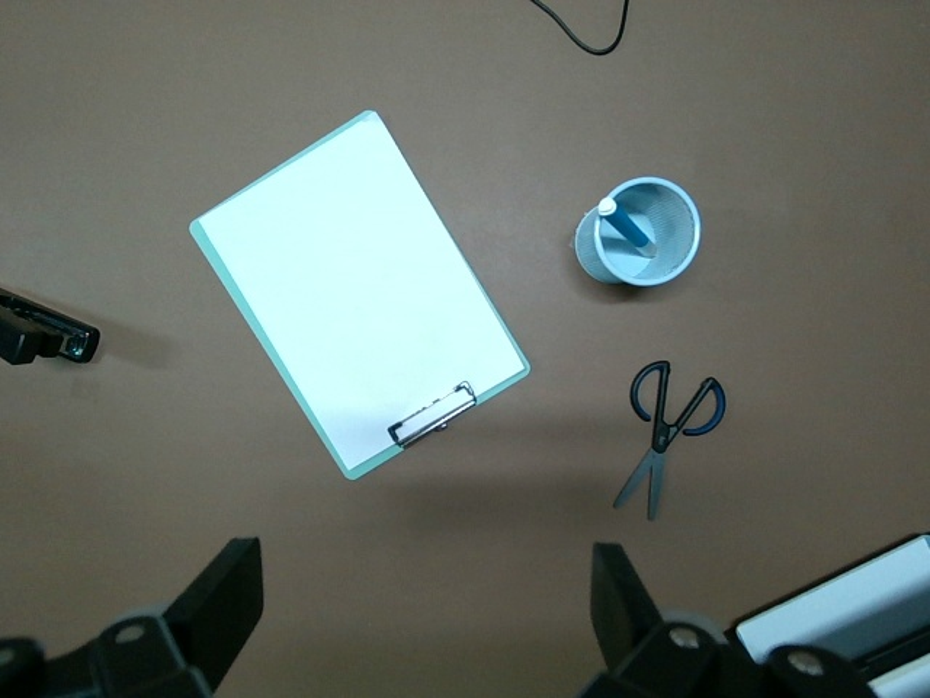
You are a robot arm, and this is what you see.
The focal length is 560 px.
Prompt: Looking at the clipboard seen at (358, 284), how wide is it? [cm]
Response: 22.0 centimeters

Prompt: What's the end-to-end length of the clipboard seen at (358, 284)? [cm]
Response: 31.1 centimeters

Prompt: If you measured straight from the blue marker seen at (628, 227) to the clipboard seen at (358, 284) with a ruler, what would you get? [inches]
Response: 10.5 inches

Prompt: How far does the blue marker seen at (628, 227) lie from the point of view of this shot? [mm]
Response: 497 millimeters

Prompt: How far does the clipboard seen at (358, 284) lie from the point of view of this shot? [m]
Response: 0.567 meters

